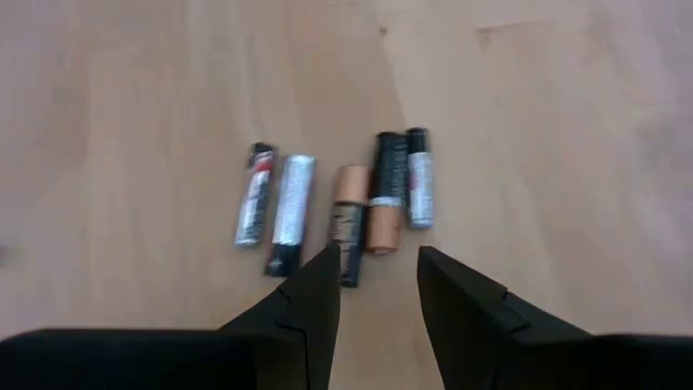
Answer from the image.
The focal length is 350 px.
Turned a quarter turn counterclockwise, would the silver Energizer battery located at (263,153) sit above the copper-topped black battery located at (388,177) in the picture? no
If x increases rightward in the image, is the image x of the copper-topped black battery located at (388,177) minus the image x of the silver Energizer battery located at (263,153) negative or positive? positive
